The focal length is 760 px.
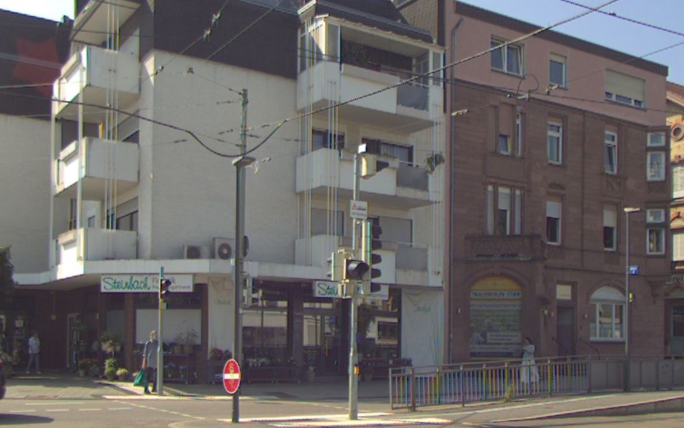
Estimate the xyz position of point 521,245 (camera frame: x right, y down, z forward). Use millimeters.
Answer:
(7082, 1272, 30965)

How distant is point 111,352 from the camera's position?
2537 centimetres

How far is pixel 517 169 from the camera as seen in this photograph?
33.4 metres

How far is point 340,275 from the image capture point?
14659 millimetres

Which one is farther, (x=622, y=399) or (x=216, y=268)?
(x=216, y=268)

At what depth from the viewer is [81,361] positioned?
87.5ft

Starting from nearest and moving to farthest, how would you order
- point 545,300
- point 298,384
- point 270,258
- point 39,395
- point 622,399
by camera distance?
point 39,395 → point 622,399 → point 298,384 → point 270,258 → point 545,300

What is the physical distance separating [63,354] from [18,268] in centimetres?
389

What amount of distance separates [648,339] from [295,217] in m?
20.5

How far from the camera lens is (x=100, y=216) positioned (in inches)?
1081

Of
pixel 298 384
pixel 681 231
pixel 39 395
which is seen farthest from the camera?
pixel 681 231

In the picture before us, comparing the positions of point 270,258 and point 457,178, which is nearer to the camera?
point 270,258

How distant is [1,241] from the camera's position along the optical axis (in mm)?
30195

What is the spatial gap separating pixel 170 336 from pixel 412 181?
10.1m

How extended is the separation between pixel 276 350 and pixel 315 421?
13201 millimetres

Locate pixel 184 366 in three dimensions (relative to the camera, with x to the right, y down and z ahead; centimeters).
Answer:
(-510, 470, 2402)

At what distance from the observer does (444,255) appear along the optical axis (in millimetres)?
30466

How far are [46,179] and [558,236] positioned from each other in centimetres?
2156

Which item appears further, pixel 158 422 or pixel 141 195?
pixel 141 195

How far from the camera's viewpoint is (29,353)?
14261 mm

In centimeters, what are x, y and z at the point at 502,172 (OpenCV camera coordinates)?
(665, -158, 3283)

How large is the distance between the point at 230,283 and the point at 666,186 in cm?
3017

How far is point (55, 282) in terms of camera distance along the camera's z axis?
30.3 metres
